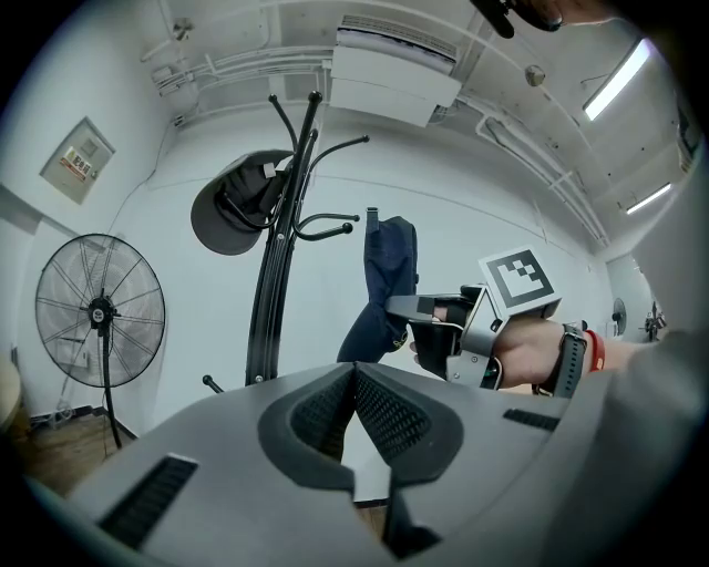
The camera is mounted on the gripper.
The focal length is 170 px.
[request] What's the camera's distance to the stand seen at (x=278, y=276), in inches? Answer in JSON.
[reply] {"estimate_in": 11.5}
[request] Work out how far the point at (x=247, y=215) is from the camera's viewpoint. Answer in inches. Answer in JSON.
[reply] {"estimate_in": 11.7}
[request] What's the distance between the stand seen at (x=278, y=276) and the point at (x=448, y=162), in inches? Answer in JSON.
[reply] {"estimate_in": 82.3}
